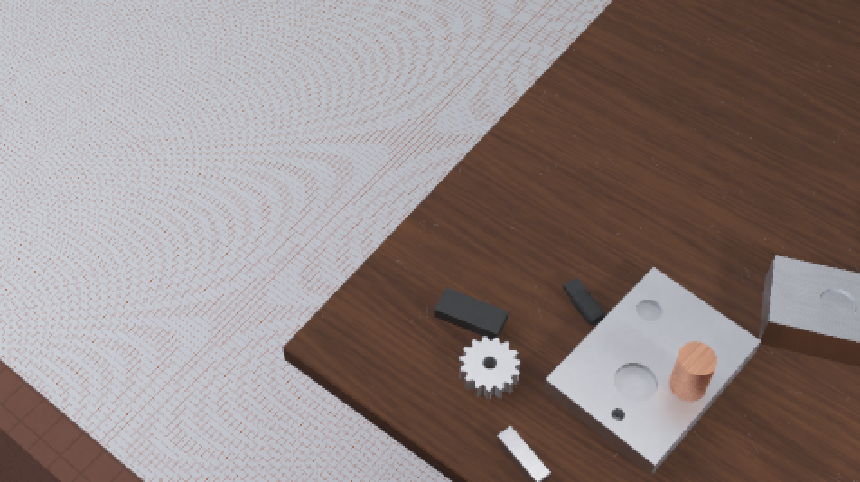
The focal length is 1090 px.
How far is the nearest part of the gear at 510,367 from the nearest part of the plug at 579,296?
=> 8.6 centimetres
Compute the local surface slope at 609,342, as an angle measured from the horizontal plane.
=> 0°
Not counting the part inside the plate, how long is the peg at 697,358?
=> 5.2 centimetres
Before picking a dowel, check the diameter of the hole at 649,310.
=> 2.6 centimetres
